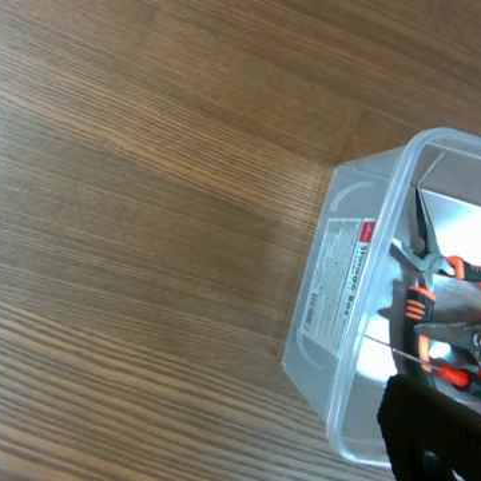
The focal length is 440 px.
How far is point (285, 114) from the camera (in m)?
0.309
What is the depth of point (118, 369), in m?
0.308
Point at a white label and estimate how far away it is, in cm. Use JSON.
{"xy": [344, 249], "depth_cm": 26.2}
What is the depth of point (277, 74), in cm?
30.6
